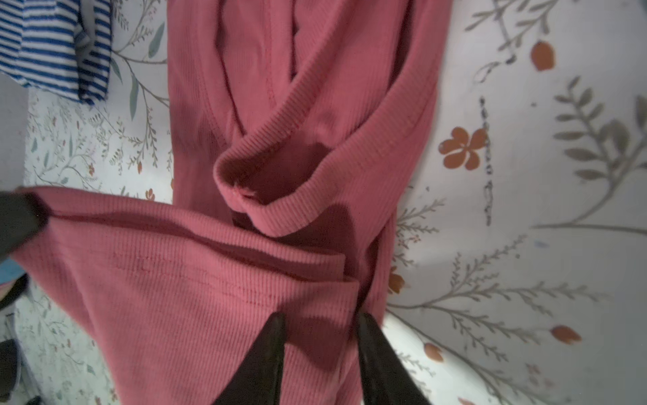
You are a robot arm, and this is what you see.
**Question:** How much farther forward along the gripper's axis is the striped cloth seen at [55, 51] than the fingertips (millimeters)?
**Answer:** 186

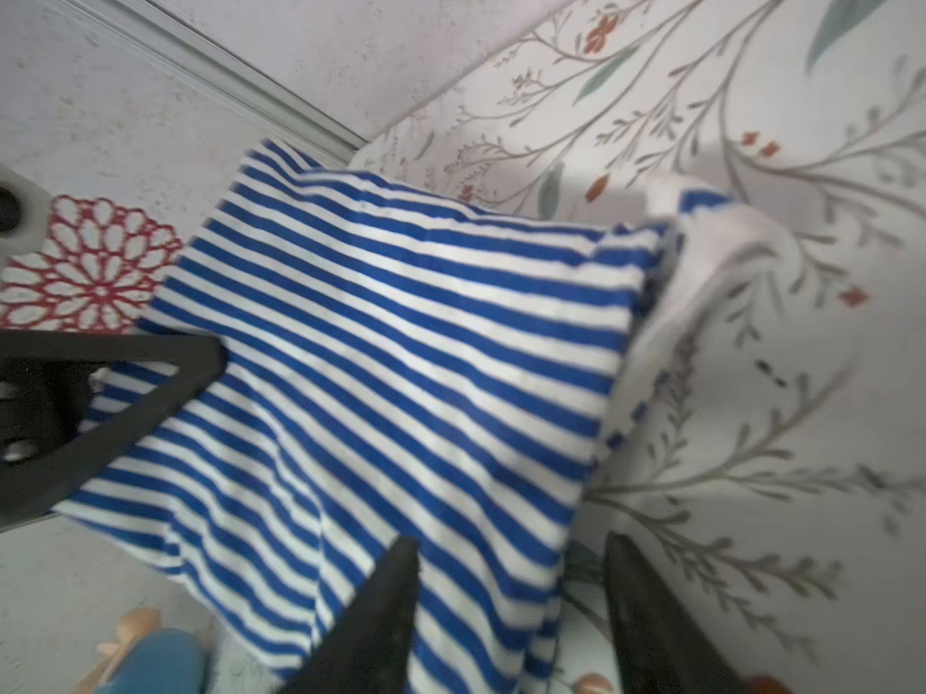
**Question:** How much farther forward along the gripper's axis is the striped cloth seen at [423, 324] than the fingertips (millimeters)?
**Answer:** 62

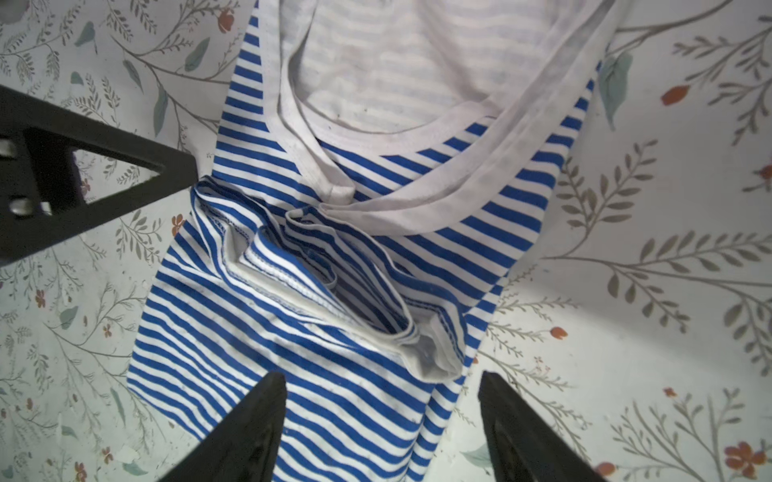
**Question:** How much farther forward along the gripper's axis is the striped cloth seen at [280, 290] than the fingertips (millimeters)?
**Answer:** 51

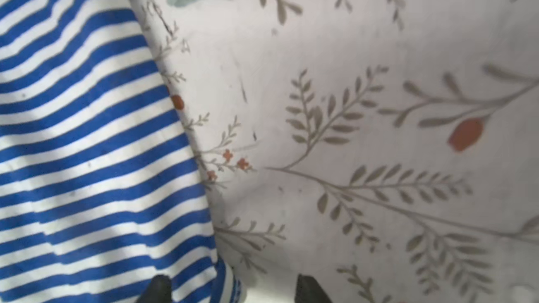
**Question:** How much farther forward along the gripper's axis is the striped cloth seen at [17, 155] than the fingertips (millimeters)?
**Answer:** 40

